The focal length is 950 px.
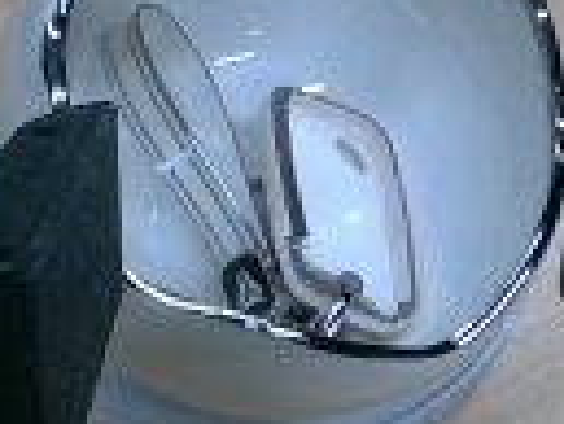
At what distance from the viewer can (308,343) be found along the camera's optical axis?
6.92 inches

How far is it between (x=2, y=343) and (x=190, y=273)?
16.8 centimetres

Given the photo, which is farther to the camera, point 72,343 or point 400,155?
point 400,155

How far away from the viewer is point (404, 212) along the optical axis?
0.26m

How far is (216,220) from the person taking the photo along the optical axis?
0.24 metres

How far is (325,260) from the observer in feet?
0.79

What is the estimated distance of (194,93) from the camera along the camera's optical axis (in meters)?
0.25

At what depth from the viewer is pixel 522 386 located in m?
0.27

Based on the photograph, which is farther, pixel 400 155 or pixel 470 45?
pixel 400 155

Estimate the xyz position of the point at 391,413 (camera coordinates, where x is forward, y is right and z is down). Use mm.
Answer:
(246, 27, 50)

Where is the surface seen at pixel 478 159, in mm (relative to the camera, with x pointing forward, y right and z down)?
(247, 51, -14)

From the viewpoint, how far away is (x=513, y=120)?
0.24 meters

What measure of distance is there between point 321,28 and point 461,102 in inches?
1.69

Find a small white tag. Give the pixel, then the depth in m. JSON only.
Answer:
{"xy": [343, 194], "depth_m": 0.257}

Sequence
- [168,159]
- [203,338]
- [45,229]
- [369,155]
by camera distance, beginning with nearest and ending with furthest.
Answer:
[45,229]
[203,338]
[168,159]
[369,155]

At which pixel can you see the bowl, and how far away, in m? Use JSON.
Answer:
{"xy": [378, 28], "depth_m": 0.258}

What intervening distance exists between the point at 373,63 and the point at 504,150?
0.155ft

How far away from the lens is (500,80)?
0.793ft

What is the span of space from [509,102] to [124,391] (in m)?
0.12
